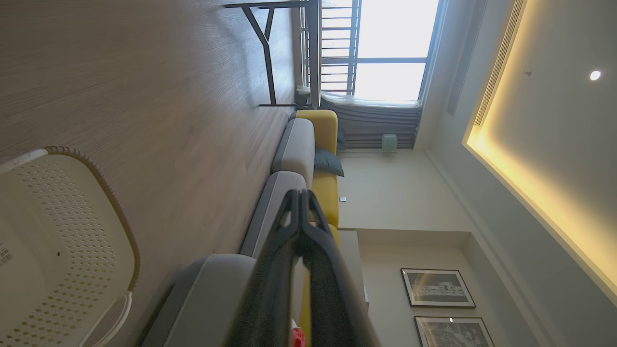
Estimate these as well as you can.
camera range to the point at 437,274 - 7.9 ft
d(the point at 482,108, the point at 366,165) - 5.3 ft
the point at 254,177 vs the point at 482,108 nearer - the point at 254,177
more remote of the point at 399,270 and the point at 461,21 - the point at 461,21
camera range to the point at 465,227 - 8.4 ft
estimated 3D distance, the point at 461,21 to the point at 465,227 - 8.3 ft
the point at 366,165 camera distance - 11.9 ft
